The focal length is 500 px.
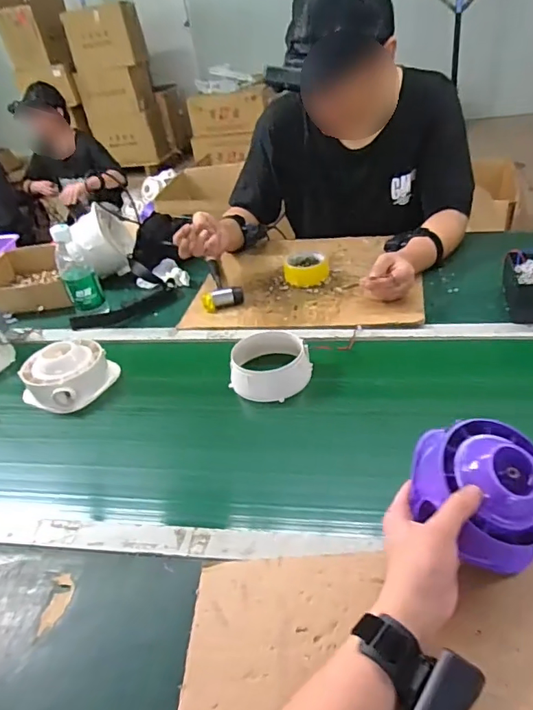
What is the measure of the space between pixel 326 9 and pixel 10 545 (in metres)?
0.939

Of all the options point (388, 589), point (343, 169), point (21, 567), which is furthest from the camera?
point (343, 169)

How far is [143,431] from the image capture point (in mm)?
810

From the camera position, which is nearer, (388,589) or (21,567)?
(388,589)

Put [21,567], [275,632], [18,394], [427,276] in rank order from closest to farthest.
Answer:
[275,632]
[21,567]
[18,394]
[427,276]

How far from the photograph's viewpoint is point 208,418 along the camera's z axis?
82.9 centimetres

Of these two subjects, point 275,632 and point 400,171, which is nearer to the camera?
point 275,632

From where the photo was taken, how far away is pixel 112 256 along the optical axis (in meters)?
1.135

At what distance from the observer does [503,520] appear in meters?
0.420

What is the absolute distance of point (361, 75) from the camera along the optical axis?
3.069 ft

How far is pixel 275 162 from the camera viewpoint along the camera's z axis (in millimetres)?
1199

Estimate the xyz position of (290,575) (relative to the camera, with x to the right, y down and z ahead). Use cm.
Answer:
(2.6, 22.9, 49.3)

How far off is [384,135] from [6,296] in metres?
0.849

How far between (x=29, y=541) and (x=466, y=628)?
492mm

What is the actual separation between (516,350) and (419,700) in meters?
0.616

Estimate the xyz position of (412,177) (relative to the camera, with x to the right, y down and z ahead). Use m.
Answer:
(0.311, -0.371, 1.065)

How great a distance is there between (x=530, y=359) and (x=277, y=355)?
1.378 feet

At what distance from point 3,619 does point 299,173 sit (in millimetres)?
1038

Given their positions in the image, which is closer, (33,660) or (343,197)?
(33,660)

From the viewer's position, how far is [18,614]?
50.8cm

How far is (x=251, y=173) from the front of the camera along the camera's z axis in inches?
48.20

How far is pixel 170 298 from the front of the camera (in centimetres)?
109.1

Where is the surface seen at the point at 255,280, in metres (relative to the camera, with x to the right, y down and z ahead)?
(-0.021, -0.154, 1.076)
